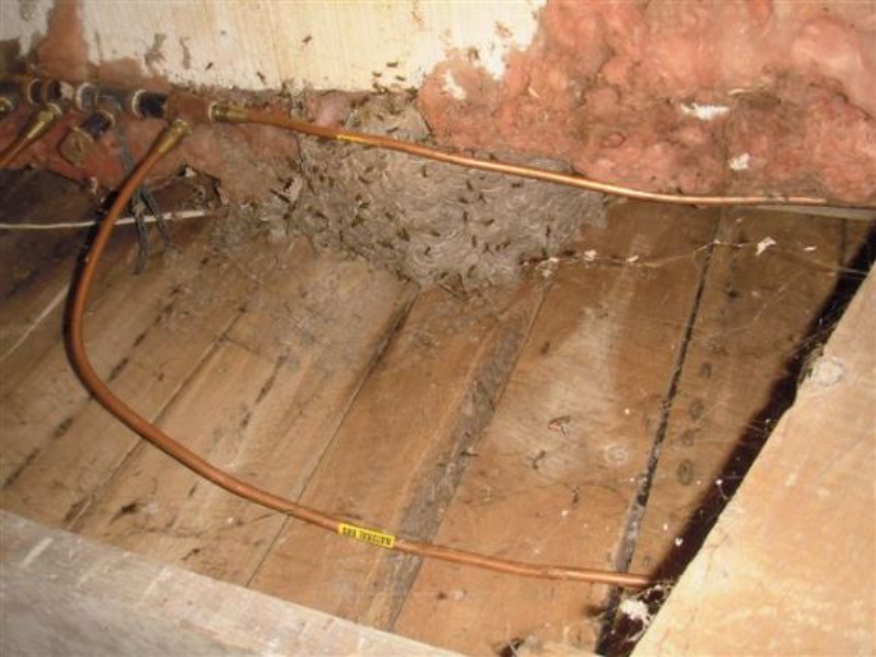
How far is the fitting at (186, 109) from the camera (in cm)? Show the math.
Edge pixels: (165, 108), (213, 119)
True span ≈ 5.6 cm
Apparent span = sqrt((213 - 165)^2 + (119 - 108)^2) = 49 px
Focal length ≈ 960 px
Depth = focal length * true span / apparent span = 960 * 5.6 / 49 = 109.7 cm
